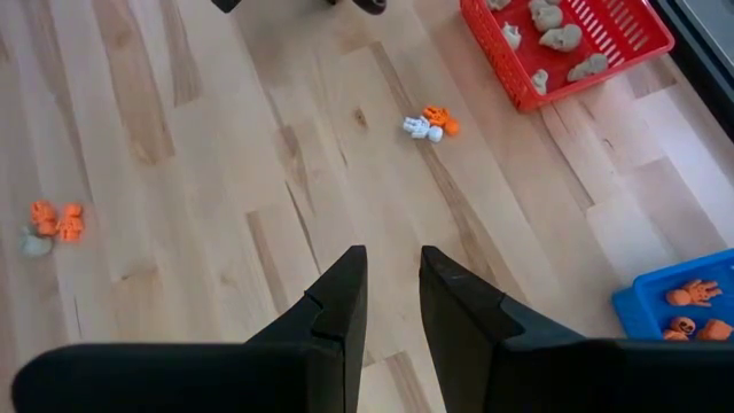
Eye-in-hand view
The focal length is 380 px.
Q: Which direction and how far sideways to align the fingertips with the blue basket located at [646, 313], in mm?
A: 168 millimetres right.
Q: how much to move the arm left or right and up or down so it lines up with the red basket located at [623, 28]
Give it in mm.
A: 199 millimetres right, 84 millimetres up.
Q: Advance the TCP 220 millimetres along its approach direction: would it remain short of the blue basket located at [646, 313]?
A: No.
Q: Tell me how much farther the gripper must advance to line up with the red basket located at [623, 28]. Give it in mm.
A: 238 millimetres.
